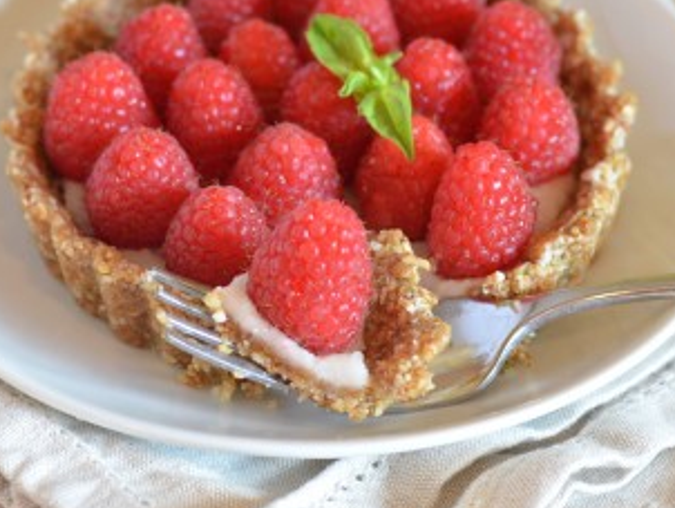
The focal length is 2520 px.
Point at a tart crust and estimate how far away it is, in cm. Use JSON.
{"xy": [392, 254], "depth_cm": 40.6}
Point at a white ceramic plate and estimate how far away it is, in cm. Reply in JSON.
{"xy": [141, 390], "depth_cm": 41.5}
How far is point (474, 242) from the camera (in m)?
0.412
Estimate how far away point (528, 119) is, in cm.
42.9
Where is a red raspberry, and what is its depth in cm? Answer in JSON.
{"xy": [316, 276], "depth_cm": 39.4}
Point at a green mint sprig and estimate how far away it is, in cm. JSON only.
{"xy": [365, 77], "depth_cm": 42.6}
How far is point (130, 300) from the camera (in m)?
0.417
